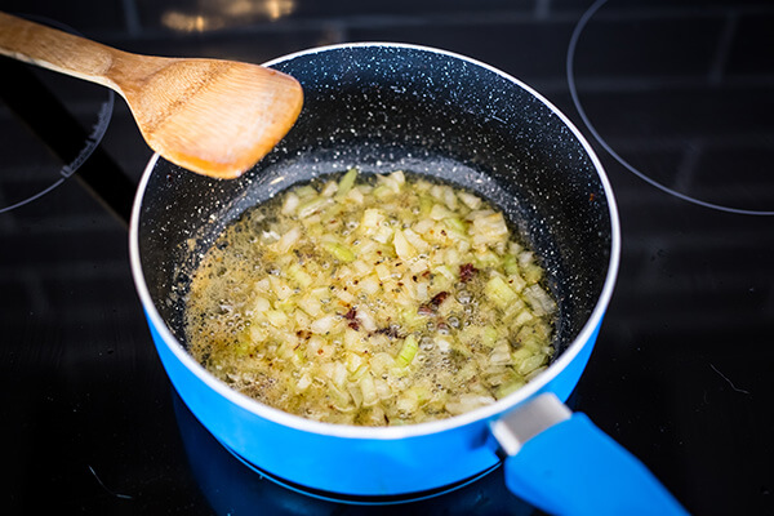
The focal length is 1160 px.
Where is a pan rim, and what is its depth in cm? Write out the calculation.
Location: (408, 428)
Endpoints: (160, 336), (617, 258)
Apparent size = sqrt((617 - 160)**2 + (336 - 258)**2) = 464 px
True size ~ 15.6 cm
Depth = focal length * true size / apparent size = 1160 * 15.6 / 464 = 39.0 cm
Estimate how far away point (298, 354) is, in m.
0.480
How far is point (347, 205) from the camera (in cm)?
54.4
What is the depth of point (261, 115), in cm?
48.2
